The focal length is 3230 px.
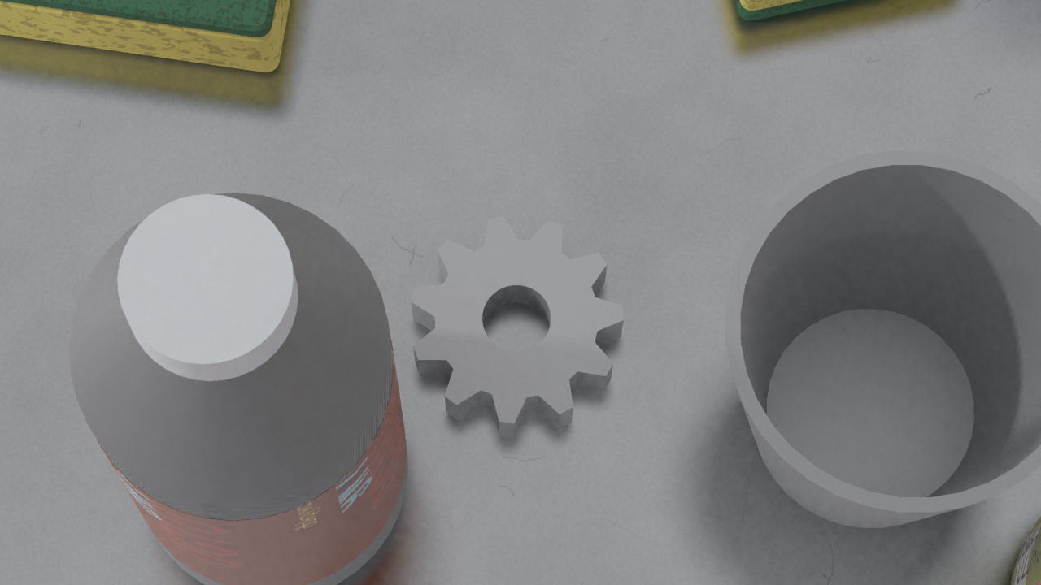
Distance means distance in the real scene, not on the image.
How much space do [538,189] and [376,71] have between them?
4.6 cm

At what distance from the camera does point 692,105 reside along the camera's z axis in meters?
0.732

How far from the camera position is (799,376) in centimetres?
71.2

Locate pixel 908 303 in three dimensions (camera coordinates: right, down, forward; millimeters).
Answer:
(85, 2, 709)

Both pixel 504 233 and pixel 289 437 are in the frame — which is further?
pixel 504 233

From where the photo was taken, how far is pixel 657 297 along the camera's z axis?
721 mm

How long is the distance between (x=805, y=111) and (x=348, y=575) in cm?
14.7

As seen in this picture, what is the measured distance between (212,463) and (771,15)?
0.693 feet

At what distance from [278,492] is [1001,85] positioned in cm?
22.5

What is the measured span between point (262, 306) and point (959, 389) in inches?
8.46

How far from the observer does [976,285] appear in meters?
0.684

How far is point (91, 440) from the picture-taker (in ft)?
2.336

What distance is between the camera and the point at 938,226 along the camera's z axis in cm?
67.1

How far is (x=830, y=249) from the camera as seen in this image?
680 mm

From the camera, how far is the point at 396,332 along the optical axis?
28.29 inches

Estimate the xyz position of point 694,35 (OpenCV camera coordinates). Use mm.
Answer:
(40, -59, 736)

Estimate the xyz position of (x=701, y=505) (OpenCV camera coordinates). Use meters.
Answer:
(0.040, 0.047, 0.709)

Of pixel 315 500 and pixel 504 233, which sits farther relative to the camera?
pixel 504 233

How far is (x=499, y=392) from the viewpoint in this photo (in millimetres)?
699

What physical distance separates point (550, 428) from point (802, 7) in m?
0.113

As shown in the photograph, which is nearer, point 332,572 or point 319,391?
point 319,391
